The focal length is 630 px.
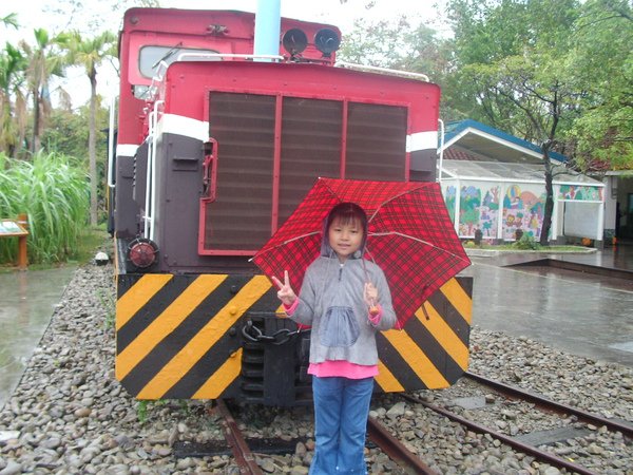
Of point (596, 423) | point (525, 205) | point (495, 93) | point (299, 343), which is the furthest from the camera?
point (495, 93)

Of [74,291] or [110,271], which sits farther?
[110,271]

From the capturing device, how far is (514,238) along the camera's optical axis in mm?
20312

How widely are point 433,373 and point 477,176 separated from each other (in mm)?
16048

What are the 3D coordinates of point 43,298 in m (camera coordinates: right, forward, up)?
(-3.67, 8.53, -0.82)

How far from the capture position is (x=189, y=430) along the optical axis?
3.97 meters

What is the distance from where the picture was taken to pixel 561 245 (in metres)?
21.5

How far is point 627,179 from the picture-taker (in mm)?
26422

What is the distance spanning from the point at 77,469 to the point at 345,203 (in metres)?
2.09

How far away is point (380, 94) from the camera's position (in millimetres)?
4234

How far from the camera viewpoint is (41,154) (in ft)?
41.4

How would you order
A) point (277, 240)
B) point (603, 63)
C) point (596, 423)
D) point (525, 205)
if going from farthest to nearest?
point (525, 205), point (603, 63), point (596, 423), point (277, 240)

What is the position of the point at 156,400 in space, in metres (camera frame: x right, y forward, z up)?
(-1.06, 4.21, -1.08)

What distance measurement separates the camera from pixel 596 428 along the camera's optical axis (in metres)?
4.43

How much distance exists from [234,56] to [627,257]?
58.7 ft

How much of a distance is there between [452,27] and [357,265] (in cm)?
2951

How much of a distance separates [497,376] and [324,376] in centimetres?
323

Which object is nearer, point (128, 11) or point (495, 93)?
point (128, 11)

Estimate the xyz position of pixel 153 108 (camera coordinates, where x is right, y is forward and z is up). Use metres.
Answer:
(-1.21, 4.72, 0.96)

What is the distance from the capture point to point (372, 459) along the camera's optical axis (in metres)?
3.68

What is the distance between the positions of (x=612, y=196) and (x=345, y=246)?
78.4 ft

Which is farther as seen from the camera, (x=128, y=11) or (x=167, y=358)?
(x=128, y=11)

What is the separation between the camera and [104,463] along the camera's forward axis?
11.5ft
